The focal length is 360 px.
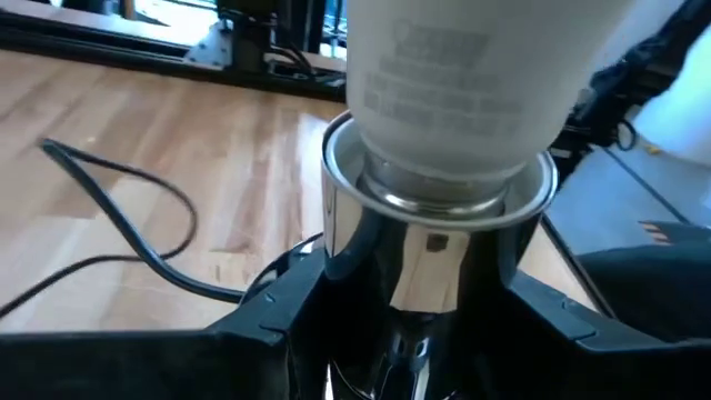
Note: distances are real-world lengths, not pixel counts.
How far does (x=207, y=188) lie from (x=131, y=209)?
0.217 ft

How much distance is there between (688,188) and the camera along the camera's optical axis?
2.496 meters

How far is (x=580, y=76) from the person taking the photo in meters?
0.052

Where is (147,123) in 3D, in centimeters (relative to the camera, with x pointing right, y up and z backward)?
(-23.8, 9.0, -40.1)

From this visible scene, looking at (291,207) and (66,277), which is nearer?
(66,277)

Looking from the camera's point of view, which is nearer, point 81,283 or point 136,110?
point 81,283

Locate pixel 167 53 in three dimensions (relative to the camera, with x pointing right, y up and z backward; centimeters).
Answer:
(-28.1, 22.0, -52.2)

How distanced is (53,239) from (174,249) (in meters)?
0.085

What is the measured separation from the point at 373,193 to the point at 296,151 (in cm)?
37.5

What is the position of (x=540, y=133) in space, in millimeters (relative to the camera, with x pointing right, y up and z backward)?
(29, 11, -57)

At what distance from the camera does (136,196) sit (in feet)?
1.044

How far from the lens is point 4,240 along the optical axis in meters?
0.258

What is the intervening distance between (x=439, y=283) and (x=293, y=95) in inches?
20.24

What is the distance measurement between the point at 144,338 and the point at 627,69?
764 millimetres

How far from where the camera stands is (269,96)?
1.694 ft

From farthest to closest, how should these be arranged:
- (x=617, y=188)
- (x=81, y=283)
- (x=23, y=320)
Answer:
1. (x=617, y=188)
2. (x=81, y=283)
3. (x=23, y=320)

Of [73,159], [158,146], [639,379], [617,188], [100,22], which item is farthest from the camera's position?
[617,188]

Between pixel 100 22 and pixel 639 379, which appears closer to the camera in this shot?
pixel 639 379

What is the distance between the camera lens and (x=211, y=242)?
0.298 meters

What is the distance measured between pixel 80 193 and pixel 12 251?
6.8 centimetres

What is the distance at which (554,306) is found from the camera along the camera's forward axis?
0.226 feet

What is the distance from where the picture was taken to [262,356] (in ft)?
0.169

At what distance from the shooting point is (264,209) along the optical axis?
342 mm
